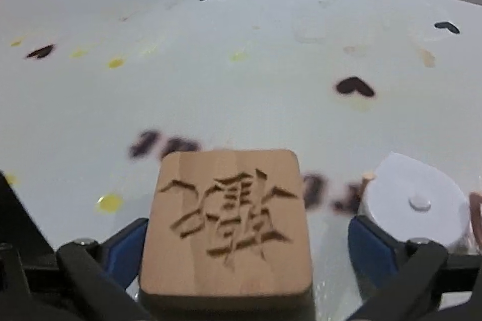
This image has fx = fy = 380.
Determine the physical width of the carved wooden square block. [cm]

6.3 centimetres.

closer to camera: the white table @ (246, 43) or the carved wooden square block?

The carved wooden square block.

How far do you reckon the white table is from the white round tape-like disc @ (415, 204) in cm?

20.2 centimetres.

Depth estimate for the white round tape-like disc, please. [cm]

14.9 centimetres.

